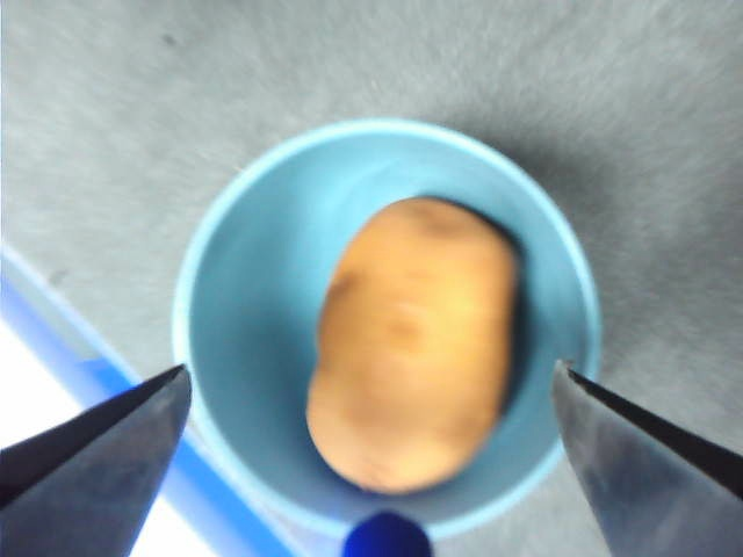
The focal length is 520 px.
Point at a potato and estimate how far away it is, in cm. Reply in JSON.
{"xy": [412, 341], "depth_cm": 14.7}
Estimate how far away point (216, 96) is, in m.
0.205
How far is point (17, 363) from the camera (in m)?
0.234
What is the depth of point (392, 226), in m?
0.157
